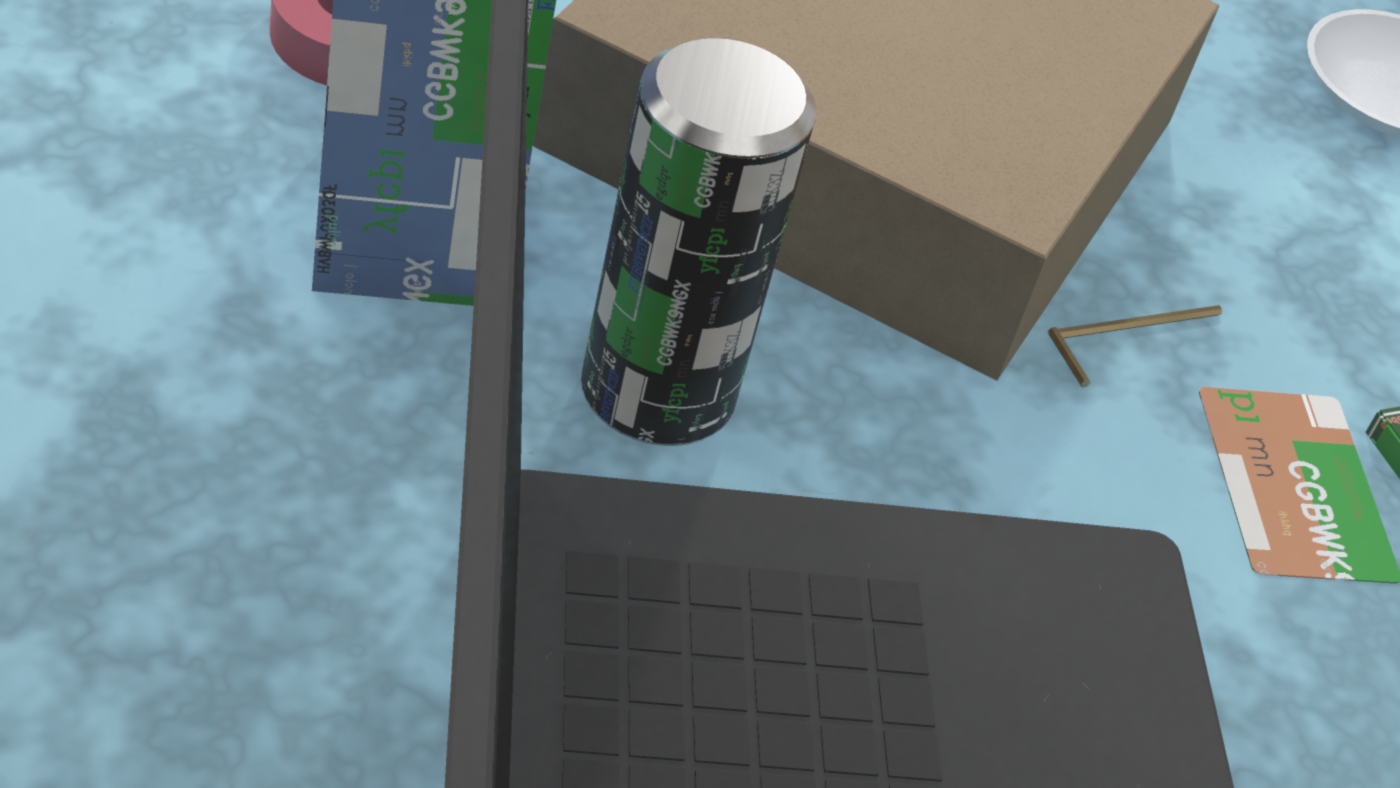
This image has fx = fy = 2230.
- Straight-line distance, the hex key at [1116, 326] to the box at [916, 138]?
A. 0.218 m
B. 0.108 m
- B
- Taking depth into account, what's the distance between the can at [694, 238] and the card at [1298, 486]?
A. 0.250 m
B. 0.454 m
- A
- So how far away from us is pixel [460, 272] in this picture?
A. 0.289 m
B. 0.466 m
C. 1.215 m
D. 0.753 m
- D
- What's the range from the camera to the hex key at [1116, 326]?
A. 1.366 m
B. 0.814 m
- B
